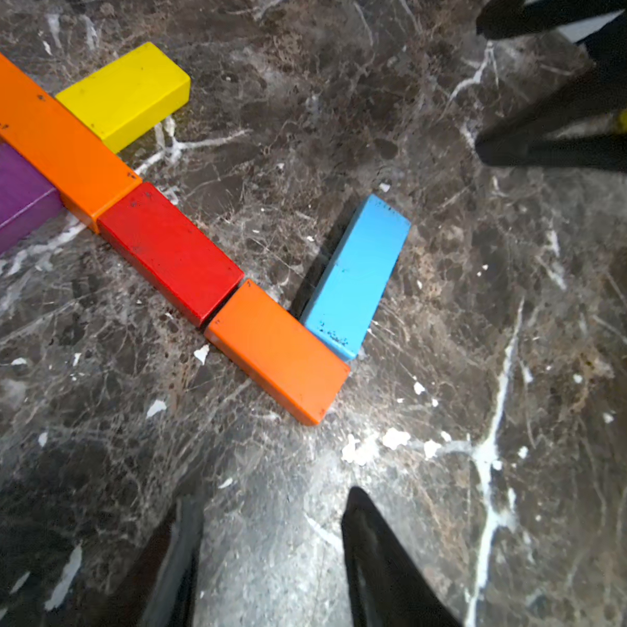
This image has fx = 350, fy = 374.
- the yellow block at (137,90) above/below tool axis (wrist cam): 98 mm up
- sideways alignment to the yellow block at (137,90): 64 mm to the left
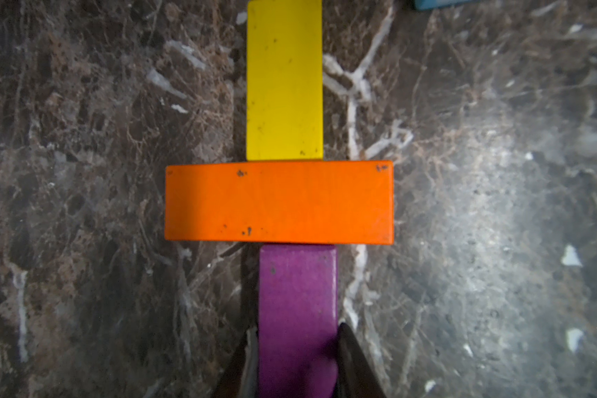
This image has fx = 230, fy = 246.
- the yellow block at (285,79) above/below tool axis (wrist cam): 87 mm up
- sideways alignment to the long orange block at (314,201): 8 mm to the right
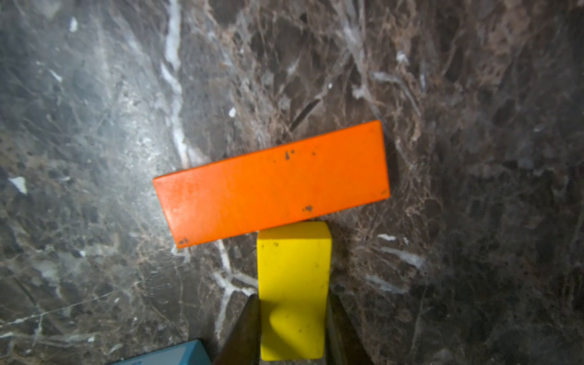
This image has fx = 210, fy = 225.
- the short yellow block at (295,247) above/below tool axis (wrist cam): 32 mm up
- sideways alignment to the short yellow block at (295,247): 2 mm to the right
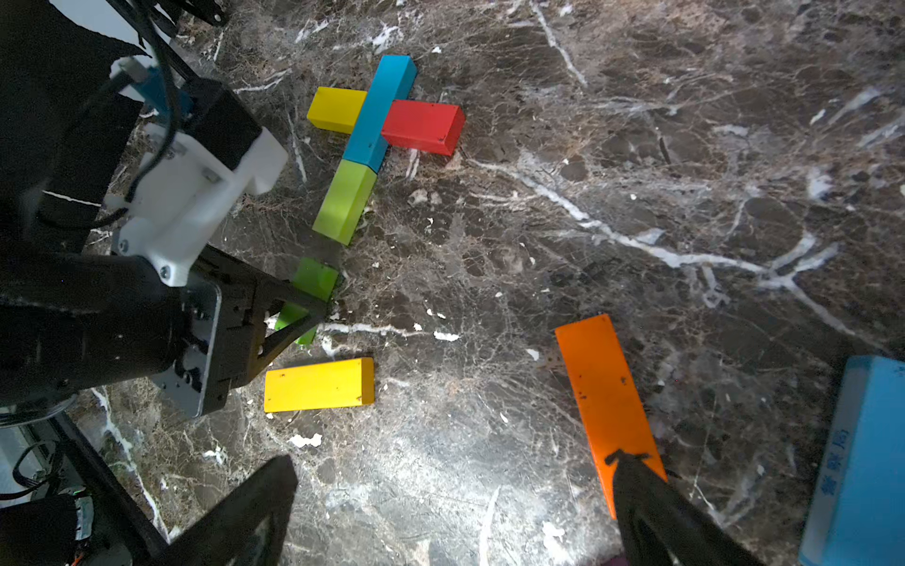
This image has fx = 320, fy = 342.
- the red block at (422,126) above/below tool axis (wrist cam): 84 mm up
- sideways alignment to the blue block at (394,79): 46 mm to the left
